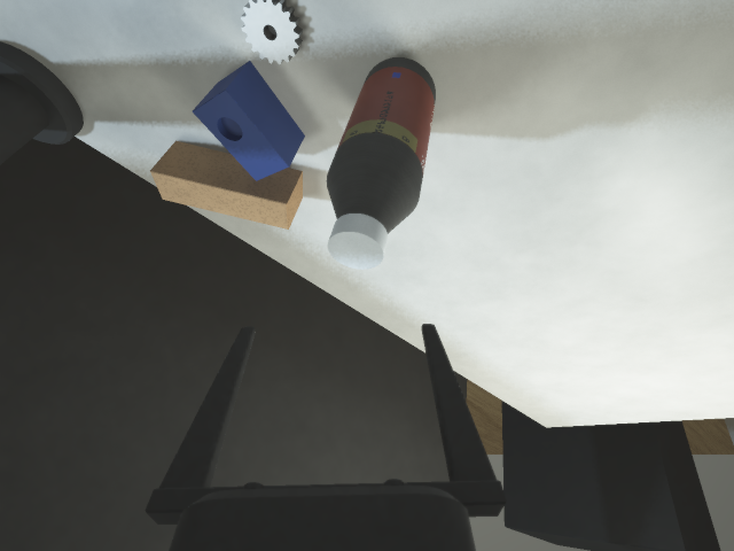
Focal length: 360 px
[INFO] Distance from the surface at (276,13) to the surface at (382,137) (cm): 13 centimetres
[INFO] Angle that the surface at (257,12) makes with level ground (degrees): 0°
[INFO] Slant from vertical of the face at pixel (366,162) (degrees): 26°
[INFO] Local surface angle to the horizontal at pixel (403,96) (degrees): 90°
